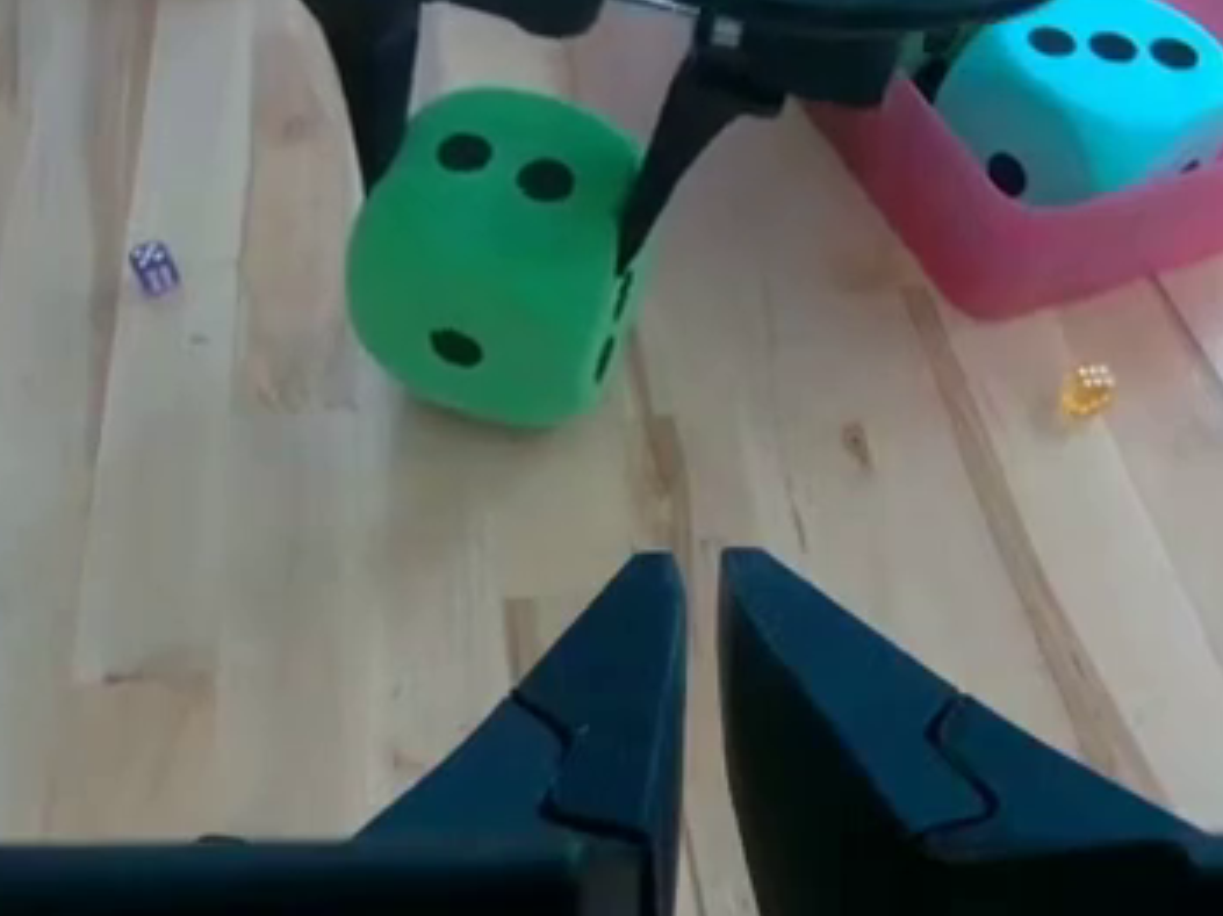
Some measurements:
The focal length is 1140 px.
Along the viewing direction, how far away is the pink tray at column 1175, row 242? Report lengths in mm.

approx. 428 millimetres

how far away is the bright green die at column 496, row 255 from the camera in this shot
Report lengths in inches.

approx. 13.0 inches

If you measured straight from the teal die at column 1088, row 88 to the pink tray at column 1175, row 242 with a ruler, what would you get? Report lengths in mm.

approx. 81 millimetres

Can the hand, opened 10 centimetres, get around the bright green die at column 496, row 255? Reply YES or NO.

YES

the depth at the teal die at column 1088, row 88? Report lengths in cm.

approx. 38.4 centimetres

